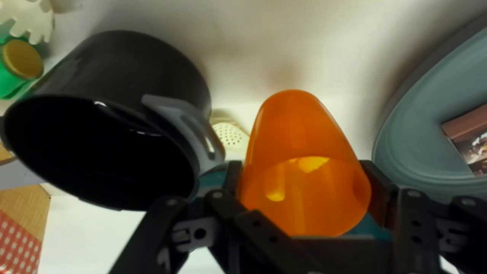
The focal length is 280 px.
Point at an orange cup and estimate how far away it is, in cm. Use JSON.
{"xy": [292, 125], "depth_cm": 15.0}
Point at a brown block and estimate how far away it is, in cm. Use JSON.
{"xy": [468, 131], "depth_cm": 22.9}
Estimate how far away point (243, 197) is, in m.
0.134
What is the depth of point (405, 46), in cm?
20.4
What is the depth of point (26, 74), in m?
0.189
